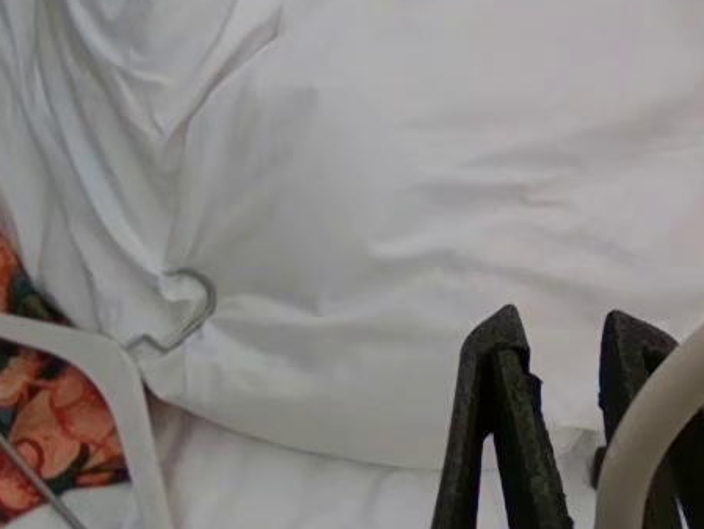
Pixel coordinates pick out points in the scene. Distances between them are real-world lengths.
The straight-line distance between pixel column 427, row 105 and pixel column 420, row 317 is 18.2 cm.
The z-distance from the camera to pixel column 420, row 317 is 87.5 cm.
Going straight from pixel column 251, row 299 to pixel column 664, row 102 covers 42.3 cm.
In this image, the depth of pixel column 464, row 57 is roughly 91.3 cm.
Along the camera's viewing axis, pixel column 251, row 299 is 92.8 cm out.
